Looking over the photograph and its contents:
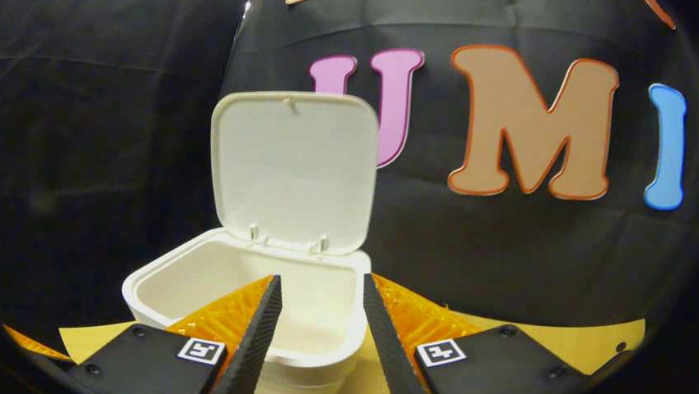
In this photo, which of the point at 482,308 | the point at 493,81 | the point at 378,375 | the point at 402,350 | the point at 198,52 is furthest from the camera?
the point at 198,52

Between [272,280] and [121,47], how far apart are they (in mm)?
1041

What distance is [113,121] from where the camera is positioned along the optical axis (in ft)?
1.783

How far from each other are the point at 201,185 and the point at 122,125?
367mm

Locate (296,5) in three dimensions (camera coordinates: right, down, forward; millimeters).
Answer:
(-147, -688, 639)

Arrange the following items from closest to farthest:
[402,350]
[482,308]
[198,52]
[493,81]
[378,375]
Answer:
[402,350], [378,375], [493,81], [482,308], [198,52]

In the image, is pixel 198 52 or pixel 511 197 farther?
pixel 198 52

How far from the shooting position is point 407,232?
0.577m

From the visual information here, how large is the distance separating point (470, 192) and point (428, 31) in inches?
15.58

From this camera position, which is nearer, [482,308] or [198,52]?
[482,308]

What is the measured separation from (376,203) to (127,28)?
1081 mm

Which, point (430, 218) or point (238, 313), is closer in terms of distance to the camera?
point (238, 313)

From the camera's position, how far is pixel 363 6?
52.6 cm

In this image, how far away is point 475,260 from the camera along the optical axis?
0.504 meters

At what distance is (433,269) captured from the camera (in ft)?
1.829

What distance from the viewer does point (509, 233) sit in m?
0.458

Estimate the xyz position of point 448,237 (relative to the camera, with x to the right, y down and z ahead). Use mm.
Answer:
(208, 96, 529)

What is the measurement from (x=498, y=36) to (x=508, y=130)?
0.224m

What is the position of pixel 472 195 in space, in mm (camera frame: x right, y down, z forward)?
(241, -2, 489)

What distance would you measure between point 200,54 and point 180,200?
1.889 feet

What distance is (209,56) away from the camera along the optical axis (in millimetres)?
726

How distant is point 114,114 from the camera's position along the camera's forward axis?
541 mm

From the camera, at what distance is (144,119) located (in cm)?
60.2
